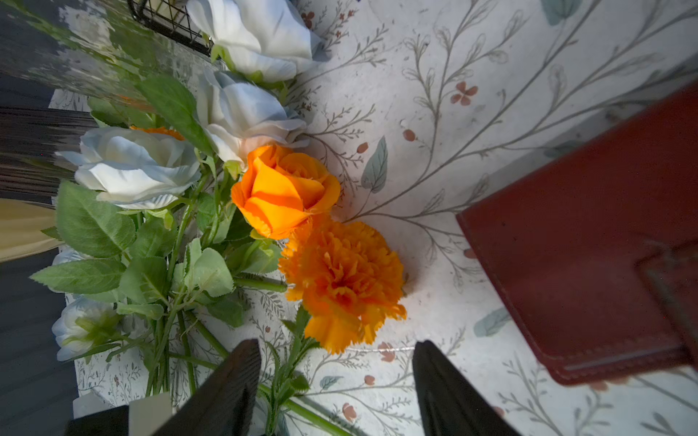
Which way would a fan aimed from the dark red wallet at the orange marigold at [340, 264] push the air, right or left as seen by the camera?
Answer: left
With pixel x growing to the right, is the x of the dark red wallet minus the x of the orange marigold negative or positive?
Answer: positive
